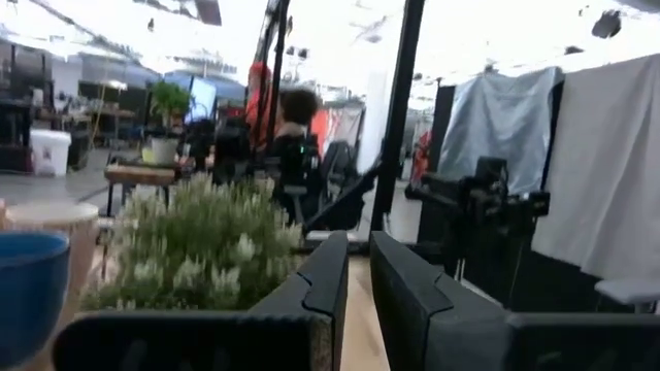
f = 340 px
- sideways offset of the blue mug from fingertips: Left by 26.8 centimeters.
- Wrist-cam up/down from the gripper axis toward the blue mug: Down.
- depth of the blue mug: 28.6 centimeters.
